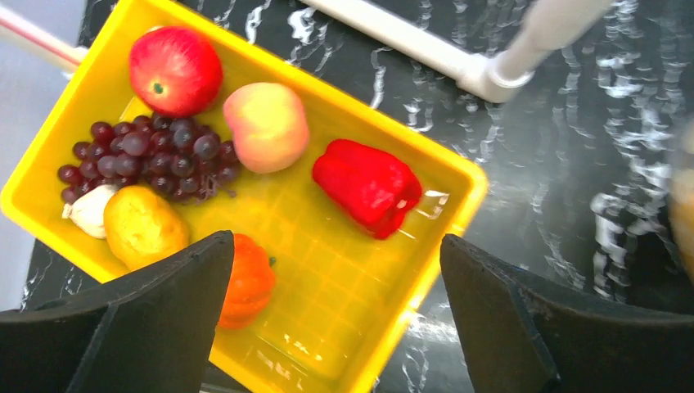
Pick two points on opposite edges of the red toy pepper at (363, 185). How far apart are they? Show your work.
Actual size ≈ 5.8 cm
Edges: (343, 208), (392, 155)
Size in pixels = √((392 - 343)² + (208 - 155)²) = 72 px
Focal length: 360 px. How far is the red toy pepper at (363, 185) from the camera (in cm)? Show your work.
Distance from the camera = focal length × actual size / size in pixels = 360 × 5.8 / 72 = 29.0 cm
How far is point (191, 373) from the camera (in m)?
0.109
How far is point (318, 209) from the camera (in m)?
0.344
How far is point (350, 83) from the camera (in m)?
0.356
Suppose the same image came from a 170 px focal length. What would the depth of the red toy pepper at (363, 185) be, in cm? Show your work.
Distance from the camera = focal length × actual size / size in pixels = 170 × 5.8 / 72 = 13.7 cm
